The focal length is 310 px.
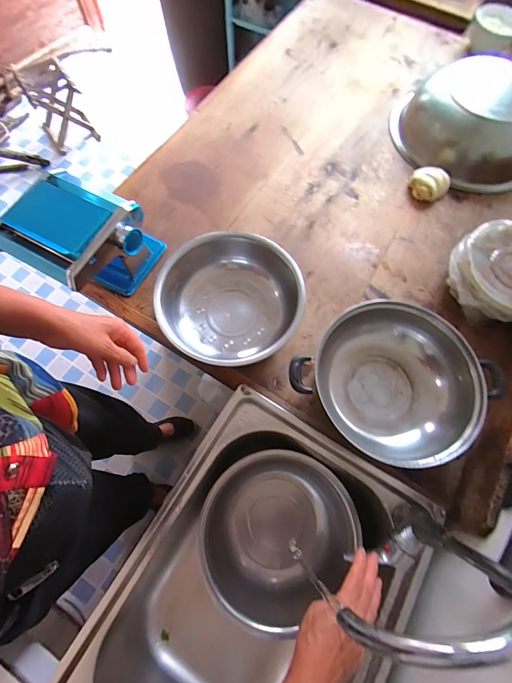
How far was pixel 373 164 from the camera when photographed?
743 millimetres

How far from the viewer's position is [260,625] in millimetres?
511

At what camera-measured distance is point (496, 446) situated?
18.17 inches

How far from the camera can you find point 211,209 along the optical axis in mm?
678

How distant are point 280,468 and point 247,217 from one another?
53.3 cm

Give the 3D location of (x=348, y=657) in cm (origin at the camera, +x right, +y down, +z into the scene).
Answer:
(9.8, 33.6, 33.0)

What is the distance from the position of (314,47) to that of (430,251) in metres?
0.76

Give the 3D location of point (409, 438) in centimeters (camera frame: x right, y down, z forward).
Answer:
(23.8, 15.0, 48.1)

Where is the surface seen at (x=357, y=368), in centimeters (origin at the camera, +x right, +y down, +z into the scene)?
(18.2, 4.9, 55.6)

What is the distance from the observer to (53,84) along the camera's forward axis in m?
1.45

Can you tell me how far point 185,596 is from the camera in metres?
0.62

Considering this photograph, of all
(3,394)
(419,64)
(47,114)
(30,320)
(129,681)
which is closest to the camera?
(3,394)

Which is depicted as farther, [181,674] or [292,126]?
[292,126]

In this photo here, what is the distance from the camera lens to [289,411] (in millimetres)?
534

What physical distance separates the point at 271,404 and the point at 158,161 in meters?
0.61

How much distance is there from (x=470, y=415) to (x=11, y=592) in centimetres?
56.0

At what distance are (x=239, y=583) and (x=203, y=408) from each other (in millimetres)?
694

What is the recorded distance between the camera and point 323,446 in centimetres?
52.3

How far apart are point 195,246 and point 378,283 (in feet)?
1.20

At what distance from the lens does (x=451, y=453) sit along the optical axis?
432mm

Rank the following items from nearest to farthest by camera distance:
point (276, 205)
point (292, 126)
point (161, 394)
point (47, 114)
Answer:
point (276, 205) < point (292, 126) < point (161, 394) < point (47, 114)

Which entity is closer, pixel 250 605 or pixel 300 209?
pixel 250 605
